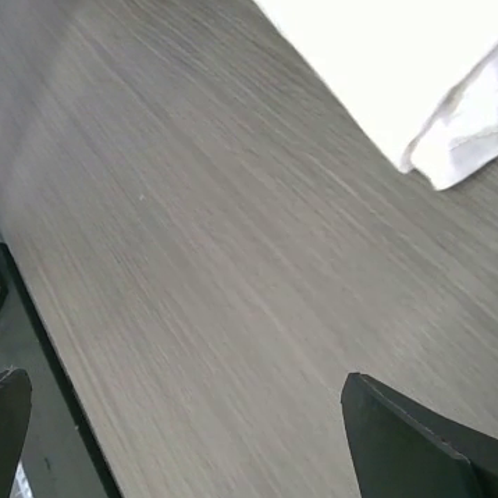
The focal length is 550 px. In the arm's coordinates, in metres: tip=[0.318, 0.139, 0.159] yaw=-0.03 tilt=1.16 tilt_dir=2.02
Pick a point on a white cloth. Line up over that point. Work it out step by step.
White cloth: pixel (447, 73)
Where the gripper would land: (423, 377)
Offset right in the image ~ 0.028 m
Offset up in the image ~ 0.125 m
Image right, in the arm's axes = (cos(yaw), sin(yaw)) = (cos(-0.03), sin(-0.03)) = (1.000, -0.030)
Image up, in the arm's axes = (-sin(yaw), cos(yaw)) = (0.030, 1.000)
Move = offset right * image right + offset up * image up = 0.028 * (1.000, -0.030) + 0.125 * (0.030, 1.000) = (0.032, 0.124) m
New position = tip + move = (0.318, 0.139) + (0.032, 0.124) = (0.350, 0.263) m
Length of the move = sqrt(0.032**2 + 0.124**2) = 0.128 m
Already lined up (within 0.02 m)? 0.128 >= 0.02, so no
